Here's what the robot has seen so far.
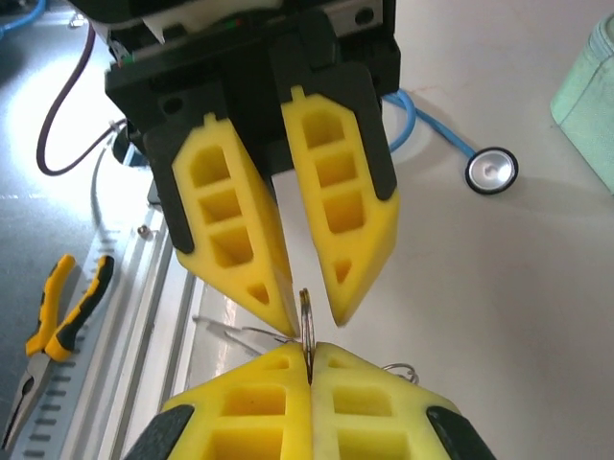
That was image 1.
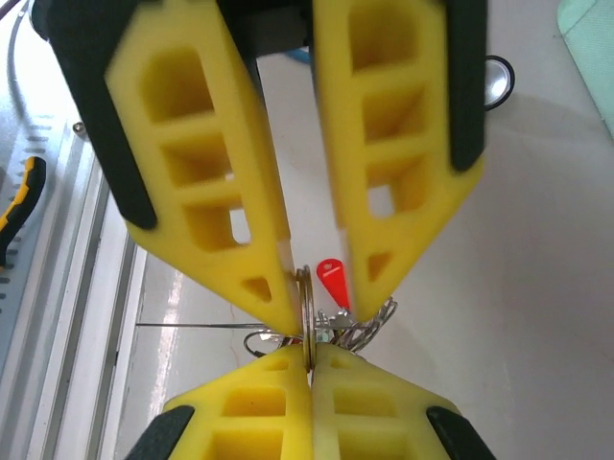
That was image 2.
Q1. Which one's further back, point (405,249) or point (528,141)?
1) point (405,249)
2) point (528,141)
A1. 2)

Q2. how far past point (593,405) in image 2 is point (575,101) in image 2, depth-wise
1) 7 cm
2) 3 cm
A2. 1)

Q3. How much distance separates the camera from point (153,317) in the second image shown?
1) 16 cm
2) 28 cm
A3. 2)

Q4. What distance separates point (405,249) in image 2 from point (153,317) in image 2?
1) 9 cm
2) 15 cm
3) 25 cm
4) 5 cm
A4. 3)

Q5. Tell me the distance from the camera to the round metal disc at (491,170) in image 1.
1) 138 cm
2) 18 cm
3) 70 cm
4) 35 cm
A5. 4)

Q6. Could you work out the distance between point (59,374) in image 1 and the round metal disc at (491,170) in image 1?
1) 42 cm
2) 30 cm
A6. 1)

